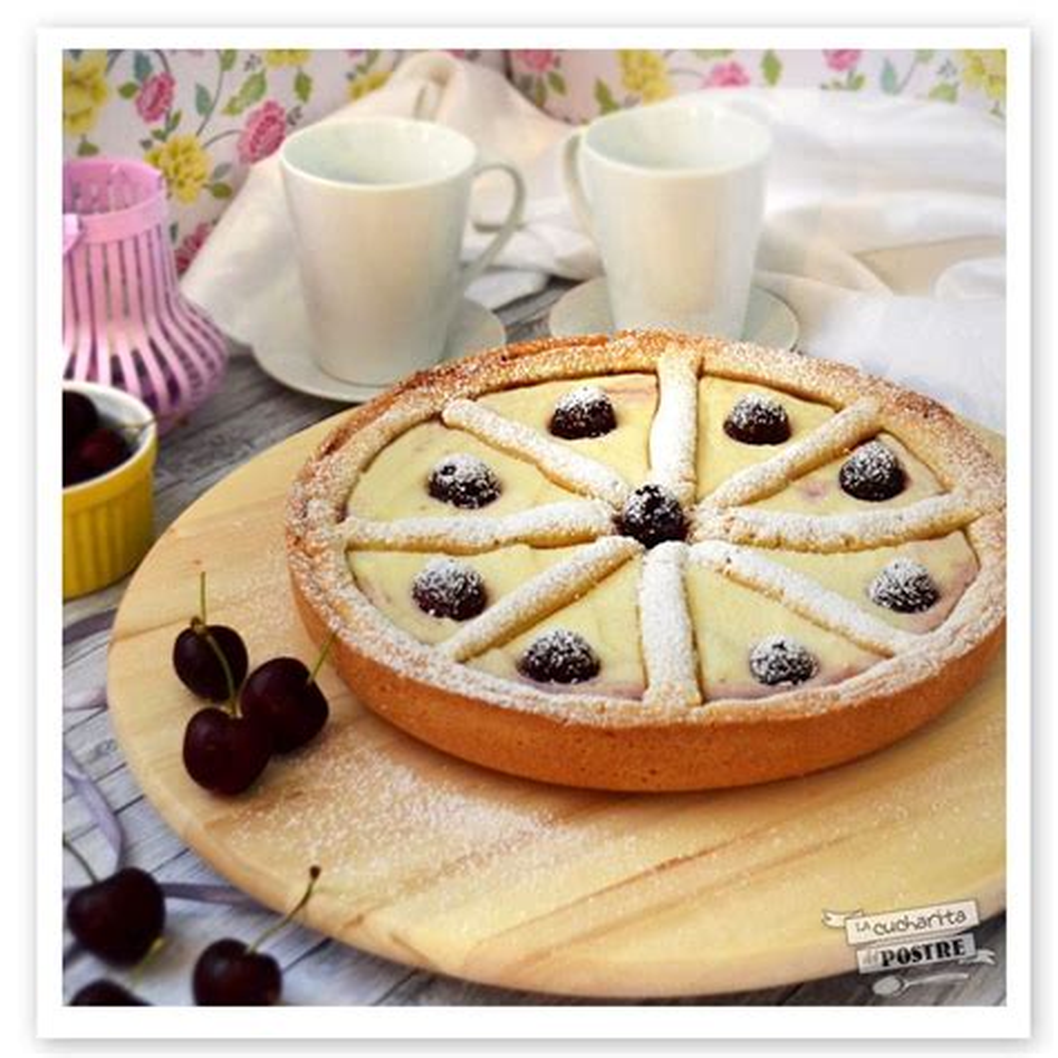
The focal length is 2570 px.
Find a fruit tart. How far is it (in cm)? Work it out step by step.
Pixel: (650, 559)
Endpoints: (289, 552), (998, 565)
Size in the image = √((998 − 289)² + (565 − 552)²) = 709 px
Physical size ≈ 25.8 cm
Depth = focal length × physical size ÷ size in the image = 2570 × 25.8 ÷ 709 = 93.5 cm
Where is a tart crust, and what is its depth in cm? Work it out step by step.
Pixel: (655, 719)
Endpoints: (293, 585), (1003, 592)
Size in the image = √((1003 − 293)² + (592 − 585)²) = 710 px
Physical size ≈ 24.1 cm
Depth = focal length × physical size ÷ size in the image = 2570 × 24.1 ÷ 710 = 87.2 cm
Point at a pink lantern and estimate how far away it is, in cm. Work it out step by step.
Pixel: (130, 291)
Endpoints: (88, 159), (172, 422)
Size in the image = √((172 − 88)² + (422 − 159)²) = 276 px
Physical size ≈ 11.4 cm
Depth = focal length × physical size ÷ size in the image = 2570 × 11.4 ÷ 276 = 106.2 cm
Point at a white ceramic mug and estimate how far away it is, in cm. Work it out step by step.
Pixel: (385, 239)
Endpoints: (376, 382), (391, 119)
Size in the image = √((391 − 376)² + (382 − 119)²) = 263 px
Physical size ≈ 11.2 cm
Depth = focal length × physical size ÷ size in the image = 2570 × 11.2 ÷ 263 = 109.4 cm
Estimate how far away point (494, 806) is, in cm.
86.0
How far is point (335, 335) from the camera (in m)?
1.104
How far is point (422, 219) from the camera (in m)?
1.065
